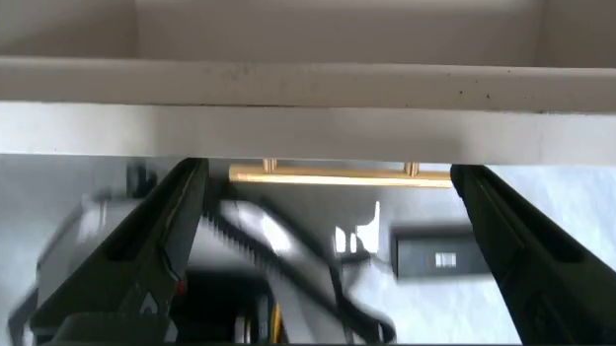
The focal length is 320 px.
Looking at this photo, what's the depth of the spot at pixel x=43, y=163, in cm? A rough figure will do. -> 69
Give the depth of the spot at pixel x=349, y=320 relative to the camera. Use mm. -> 500
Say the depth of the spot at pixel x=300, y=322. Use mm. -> 497
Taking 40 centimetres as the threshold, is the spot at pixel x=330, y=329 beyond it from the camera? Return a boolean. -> True
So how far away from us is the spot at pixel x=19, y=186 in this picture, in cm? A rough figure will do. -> 71
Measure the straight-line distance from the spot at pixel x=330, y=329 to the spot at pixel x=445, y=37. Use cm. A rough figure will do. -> 43
